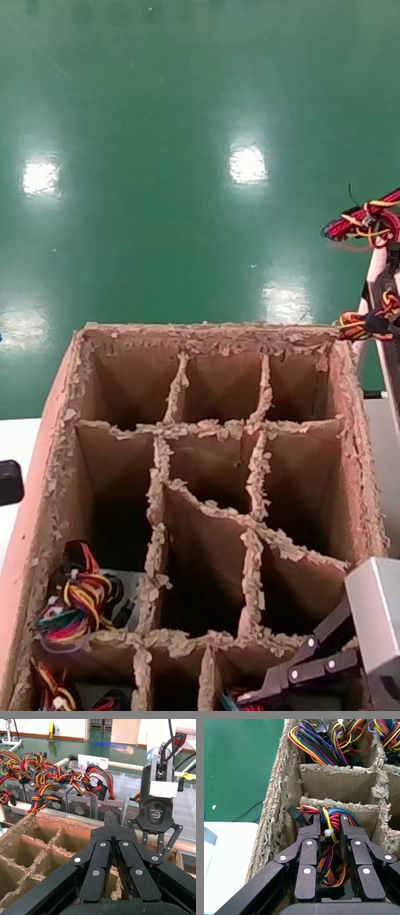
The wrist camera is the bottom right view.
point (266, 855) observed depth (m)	0.152
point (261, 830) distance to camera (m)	0.159
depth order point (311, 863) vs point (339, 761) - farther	point (339, 761)
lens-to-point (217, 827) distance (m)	0.935
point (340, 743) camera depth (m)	0.203
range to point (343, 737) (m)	0.205
